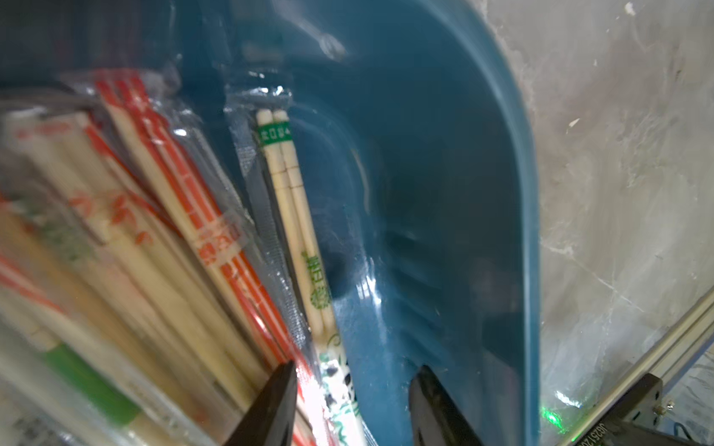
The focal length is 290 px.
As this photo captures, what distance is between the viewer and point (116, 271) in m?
0.071

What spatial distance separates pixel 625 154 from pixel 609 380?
184mm

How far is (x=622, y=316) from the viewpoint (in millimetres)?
237

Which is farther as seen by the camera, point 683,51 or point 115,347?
point 683,51

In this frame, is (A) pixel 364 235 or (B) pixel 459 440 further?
(A) pixel 364 235

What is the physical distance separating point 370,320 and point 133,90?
115 millimetres

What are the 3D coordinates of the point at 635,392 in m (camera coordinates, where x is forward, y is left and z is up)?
(0.265, -0.248, -0.142)

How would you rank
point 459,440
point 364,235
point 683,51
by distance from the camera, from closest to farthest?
point 459,440
point 364,235
point 683,51

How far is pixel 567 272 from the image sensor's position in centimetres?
19.1

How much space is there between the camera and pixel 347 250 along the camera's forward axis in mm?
119

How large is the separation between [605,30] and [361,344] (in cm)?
20.1

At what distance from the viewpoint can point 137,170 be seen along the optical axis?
7.2 centimetres

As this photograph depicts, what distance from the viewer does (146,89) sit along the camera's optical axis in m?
0.071

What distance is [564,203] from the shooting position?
174mm

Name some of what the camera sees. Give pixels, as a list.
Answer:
- shallow teal-blue plastic storage box [445,193]

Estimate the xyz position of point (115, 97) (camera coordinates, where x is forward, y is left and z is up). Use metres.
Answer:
(0.068, 0.059, 0.029)

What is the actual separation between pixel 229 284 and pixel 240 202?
0.024 meters

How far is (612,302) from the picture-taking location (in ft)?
0.737
